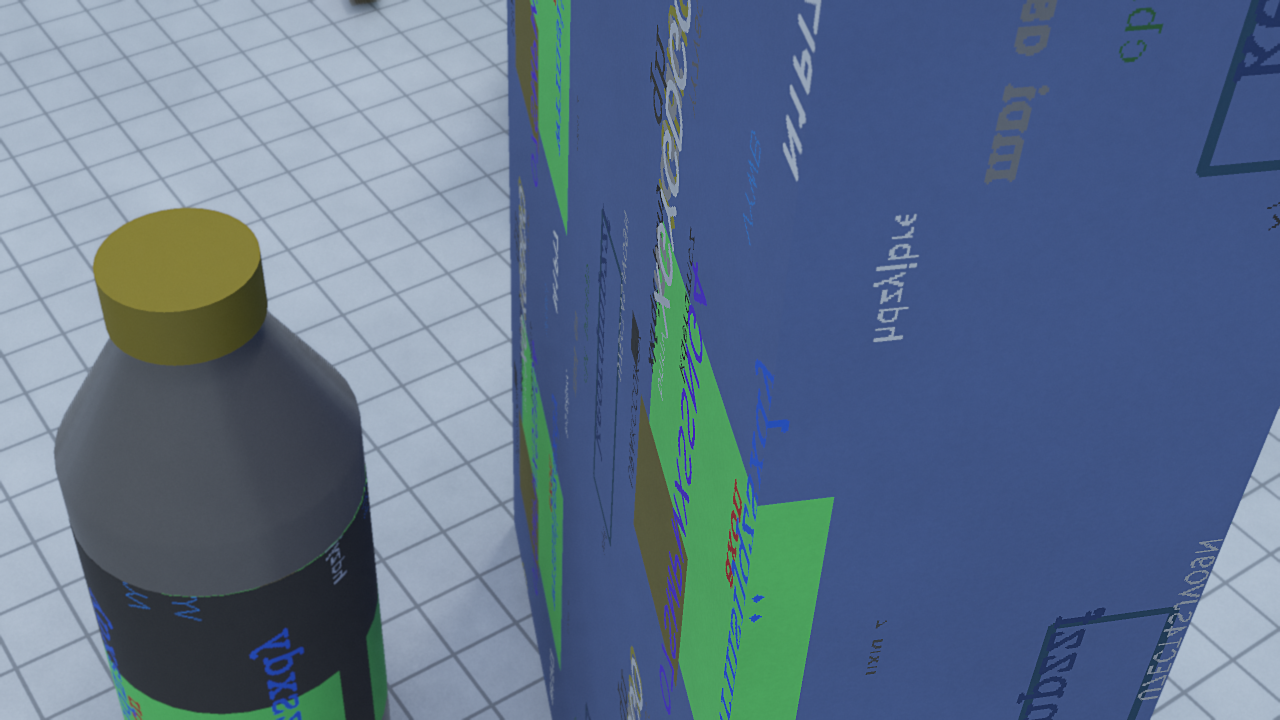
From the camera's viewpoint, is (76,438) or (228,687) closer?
(76,438)

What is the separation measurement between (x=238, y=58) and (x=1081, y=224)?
0.512 m

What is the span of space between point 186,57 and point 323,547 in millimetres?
337

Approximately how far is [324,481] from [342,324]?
0.196 metres

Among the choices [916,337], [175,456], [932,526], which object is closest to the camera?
[916,337]

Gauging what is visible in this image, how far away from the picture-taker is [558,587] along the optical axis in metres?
0.377

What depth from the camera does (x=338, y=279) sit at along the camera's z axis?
54.1cm

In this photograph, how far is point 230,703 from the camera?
35.8 centimetres

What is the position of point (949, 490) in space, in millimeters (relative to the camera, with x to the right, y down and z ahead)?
(33, 14, 185)

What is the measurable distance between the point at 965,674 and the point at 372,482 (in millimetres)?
291

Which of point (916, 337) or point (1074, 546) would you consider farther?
point (1074, 546)

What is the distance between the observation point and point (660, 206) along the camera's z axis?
216 mm

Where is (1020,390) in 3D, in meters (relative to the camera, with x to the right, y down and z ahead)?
(0.039, 0.003, 0.177)

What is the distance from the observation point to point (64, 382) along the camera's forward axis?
0.502m

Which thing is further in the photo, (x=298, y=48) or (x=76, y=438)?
(x=298, y=48)

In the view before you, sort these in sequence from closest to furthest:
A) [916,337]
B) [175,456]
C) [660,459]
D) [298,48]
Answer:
[916,337], [660,459], [175,456], [298,48]

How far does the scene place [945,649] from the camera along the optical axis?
0.675 feet

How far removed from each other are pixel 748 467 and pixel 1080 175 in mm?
48

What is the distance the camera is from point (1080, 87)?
151mm

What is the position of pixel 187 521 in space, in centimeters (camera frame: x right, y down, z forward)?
(-8.5, 3.0, 32.3)

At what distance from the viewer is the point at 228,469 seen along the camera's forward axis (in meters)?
0.322

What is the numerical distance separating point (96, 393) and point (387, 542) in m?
0.147

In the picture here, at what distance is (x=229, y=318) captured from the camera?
311 millimetres
